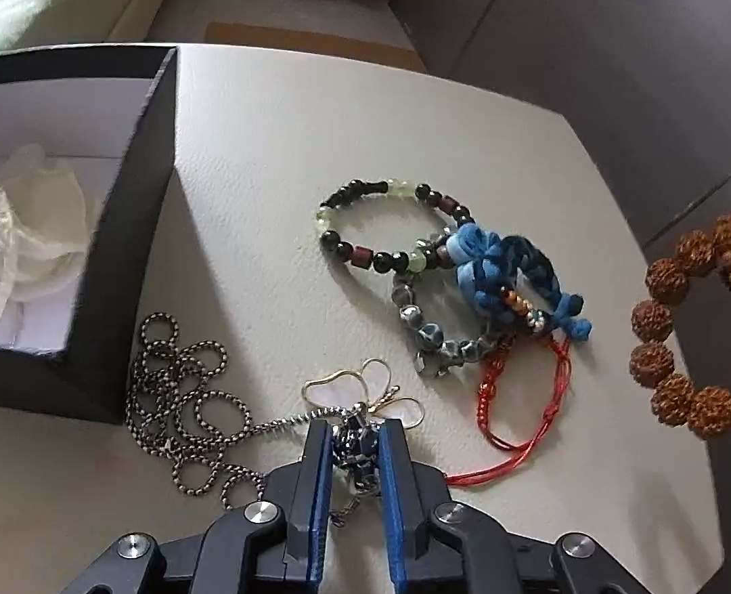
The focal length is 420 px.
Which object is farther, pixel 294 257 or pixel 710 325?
pixel 710 325

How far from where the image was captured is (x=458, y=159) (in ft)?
0.73

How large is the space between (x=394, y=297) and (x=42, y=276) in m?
0.13

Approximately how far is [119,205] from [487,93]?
0.28 meters

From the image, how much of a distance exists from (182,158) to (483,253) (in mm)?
134

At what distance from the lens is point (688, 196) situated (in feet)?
1.53

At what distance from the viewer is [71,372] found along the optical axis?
2.66 inches

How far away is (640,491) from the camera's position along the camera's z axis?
15.6 centimetres

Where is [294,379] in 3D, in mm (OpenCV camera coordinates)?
(-23, 27, 135)

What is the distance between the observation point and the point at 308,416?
5.14 inches

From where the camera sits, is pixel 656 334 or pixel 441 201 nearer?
pixel 656 334

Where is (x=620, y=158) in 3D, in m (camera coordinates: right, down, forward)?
(0.427, -0.238, 0.580)

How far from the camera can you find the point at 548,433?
15.6cm

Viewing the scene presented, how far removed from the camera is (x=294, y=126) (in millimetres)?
195

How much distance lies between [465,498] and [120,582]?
0.381ft

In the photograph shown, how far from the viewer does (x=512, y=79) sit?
32.07 inches

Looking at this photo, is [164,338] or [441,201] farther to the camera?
[441,201]

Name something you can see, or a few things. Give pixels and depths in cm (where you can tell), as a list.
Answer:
- red cord (519,416)
- blue knotted bracelet (505,267)
- ball chain necklace (177,396)
- open black box (126,234): 10.2 cm
- white table (282,139): 18.8 cm
